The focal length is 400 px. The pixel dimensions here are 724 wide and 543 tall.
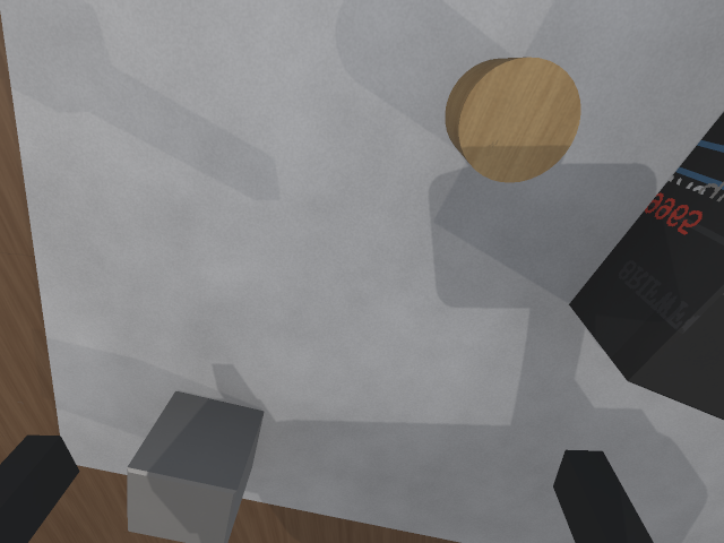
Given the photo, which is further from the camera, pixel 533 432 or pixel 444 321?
pixel 533 432

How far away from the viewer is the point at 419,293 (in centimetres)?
13.7

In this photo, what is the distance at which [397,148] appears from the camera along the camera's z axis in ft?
0.380

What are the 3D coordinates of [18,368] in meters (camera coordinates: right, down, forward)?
(-0.140, 0.040, 0.165)

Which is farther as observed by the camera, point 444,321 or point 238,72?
point 444,321

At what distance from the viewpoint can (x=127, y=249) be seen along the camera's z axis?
0.442 feet

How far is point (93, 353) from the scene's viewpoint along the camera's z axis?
15.6 cm

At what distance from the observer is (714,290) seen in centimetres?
9.1

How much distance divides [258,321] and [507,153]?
9.9cm

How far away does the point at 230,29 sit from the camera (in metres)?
0.104

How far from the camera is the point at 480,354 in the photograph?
0.148 metres

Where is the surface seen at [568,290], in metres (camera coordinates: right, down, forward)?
(0.068, 0.006, 0.134)

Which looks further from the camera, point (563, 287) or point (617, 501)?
point (563, 287)

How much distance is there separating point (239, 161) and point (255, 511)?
175 mm

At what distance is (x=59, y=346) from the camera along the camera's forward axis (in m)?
0.156

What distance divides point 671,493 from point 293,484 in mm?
168

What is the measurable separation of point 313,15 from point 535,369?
0.135 m
